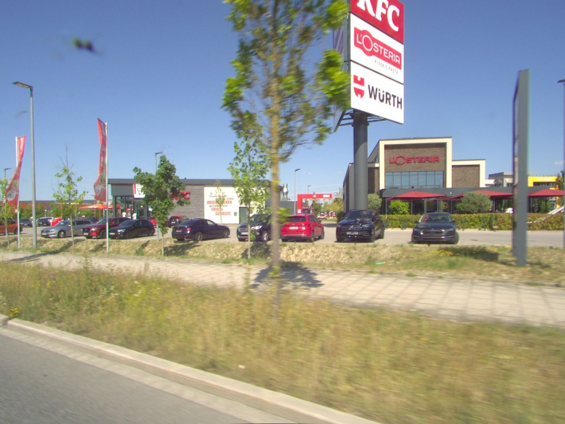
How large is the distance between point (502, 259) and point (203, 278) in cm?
814

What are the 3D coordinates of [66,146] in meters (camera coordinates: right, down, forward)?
(-12.86, -3.76, 20.32)

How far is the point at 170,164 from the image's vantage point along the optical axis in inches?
660

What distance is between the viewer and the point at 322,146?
467cm

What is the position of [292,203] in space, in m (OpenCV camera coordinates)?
(1.28, -1.11, 46.28)

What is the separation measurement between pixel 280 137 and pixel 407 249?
472 inches

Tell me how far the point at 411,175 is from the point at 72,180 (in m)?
34.9

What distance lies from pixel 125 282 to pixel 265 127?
15.5 feet

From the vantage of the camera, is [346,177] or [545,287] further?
[346,177]

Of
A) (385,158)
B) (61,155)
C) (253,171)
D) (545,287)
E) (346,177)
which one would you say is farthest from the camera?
(346,177)

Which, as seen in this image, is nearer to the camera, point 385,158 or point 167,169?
point 167,169

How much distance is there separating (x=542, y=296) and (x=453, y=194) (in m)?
33.4

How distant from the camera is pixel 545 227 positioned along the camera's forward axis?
76.9 ft

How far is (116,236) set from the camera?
86.3ft

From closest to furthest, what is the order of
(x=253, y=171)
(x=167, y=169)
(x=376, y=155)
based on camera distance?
1. (x=253, y=171)
2. (x=167, y=169)
3. (x=376, y=155)

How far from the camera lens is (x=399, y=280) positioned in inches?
293

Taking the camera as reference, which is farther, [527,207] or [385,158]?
[385,158]

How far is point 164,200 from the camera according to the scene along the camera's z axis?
56.6 feet

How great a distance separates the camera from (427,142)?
40.6 metres

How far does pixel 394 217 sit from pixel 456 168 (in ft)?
52.8

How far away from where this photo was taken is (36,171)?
15394 mm

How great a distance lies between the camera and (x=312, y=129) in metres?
4.84

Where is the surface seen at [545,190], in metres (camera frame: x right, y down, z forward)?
(23.26, -1.84, 31.57)
